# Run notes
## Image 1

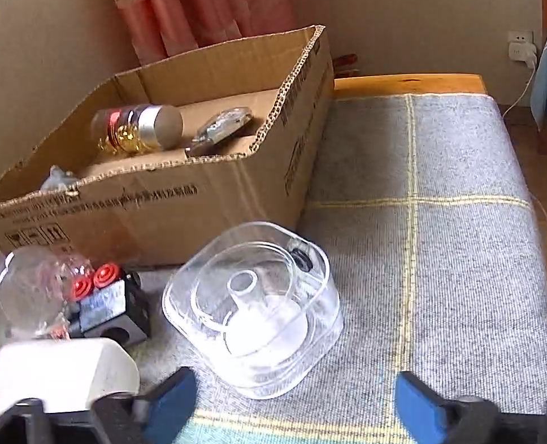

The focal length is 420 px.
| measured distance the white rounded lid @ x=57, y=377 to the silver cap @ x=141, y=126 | 24 centimetres |
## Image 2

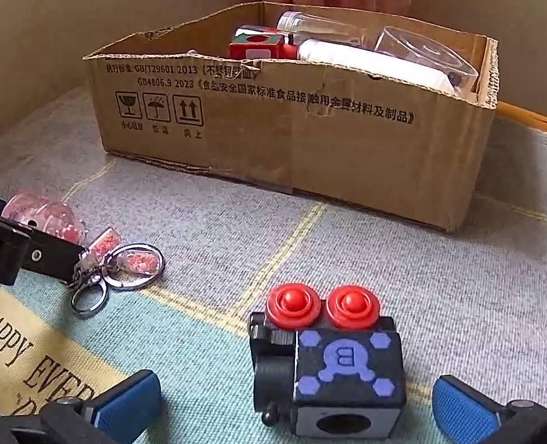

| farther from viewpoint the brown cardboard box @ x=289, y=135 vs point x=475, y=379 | the brown cardboard box @ x=289, y=135 |
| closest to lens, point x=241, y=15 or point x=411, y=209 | point x=411, y=209 |
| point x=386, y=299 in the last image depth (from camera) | 18 centimetres |
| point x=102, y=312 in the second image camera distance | 18 centimetres |
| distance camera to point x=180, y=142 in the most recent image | 26 centimetres |
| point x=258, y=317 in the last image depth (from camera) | 15 centimetres |
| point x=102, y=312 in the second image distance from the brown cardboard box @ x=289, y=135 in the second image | 13 centimetres |
